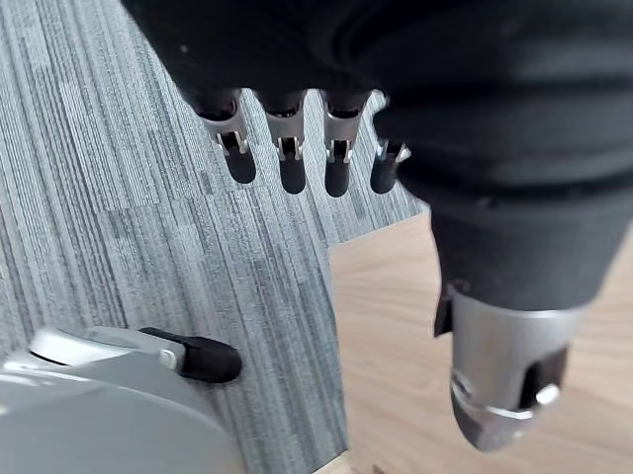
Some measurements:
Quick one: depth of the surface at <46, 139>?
Around 18.7 inches.
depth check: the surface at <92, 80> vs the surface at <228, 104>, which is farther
The surface at <92, 80>.
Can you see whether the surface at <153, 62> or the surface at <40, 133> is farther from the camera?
The surface at <153, 62>.
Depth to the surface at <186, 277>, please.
Around 21.2 inches.
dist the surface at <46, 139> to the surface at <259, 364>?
Around 20.4 inches.
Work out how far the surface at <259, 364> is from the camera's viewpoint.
Around 22.5 inches.
